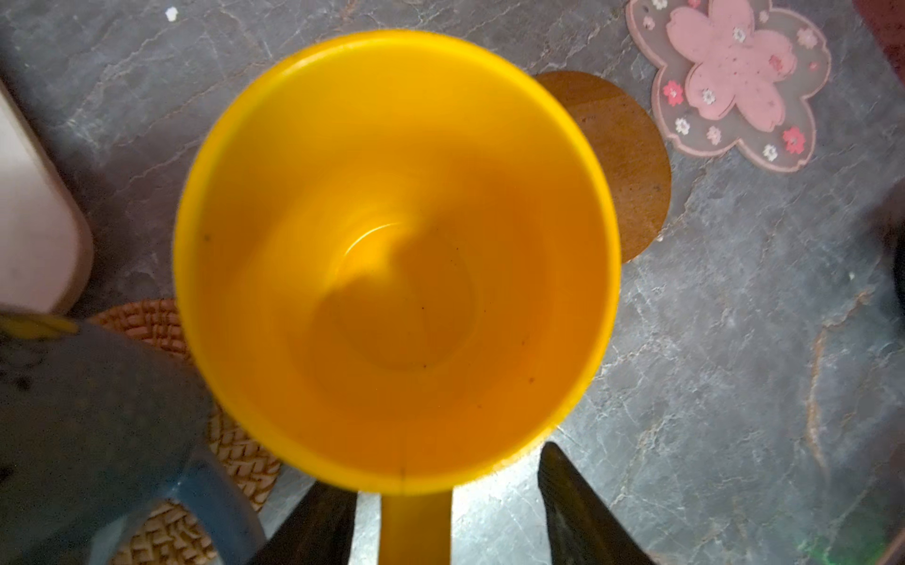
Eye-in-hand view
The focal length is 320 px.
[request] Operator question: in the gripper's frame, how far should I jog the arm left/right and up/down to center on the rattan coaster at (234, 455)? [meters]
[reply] left: 0.09 meters, then down: 0.04 meters
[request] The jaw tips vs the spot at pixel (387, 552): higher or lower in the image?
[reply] higher
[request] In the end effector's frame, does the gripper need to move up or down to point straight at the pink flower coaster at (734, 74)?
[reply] up
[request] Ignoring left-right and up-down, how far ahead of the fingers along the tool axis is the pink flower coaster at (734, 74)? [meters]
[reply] 0.19 meters
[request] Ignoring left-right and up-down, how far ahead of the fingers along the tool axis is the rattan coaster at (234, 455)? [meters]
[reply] 0.03 meters
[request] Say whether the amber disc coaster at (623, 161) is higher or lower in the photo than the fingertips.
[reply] higher
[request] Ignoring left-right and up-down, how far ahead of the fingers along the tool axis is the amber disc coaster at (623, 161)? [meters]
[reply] 0.13 meters
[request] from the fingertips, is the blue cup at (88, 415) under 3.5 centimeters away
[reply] no
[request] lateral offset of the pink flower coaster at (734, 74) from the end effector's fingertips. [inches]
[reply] right: 8 inches
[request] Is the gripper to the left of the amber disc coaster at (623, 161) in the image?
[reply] yes
